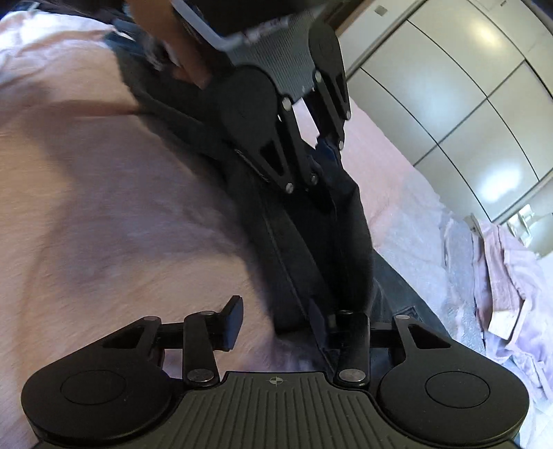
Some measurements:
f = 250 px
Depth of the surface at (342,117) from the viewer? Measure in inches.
6.4 in
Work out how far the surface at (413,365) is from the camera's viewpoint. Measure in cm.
5.5 cm
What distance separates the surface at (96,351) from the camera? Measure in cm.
5.9 cm
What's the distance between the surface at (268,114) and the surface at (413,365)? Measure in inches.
4.7 in
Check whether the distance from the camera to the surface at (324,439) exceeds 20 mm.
yes
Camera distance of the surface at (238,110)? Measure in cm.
10.3 cm
